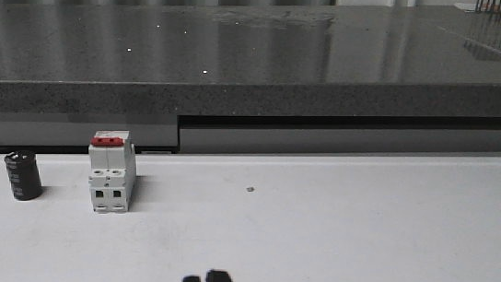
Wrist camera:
[request] What is the length of the capacitor near [20, 162] at its widest or tallest, whichever is longer? Tell me briefly.
[reply] around 5.3 centimetres
[request] From this vantage point, how far off is the capacitor near [20, 162]? Tell me briefly.
[reply] Maybe 46.8 centimetres.
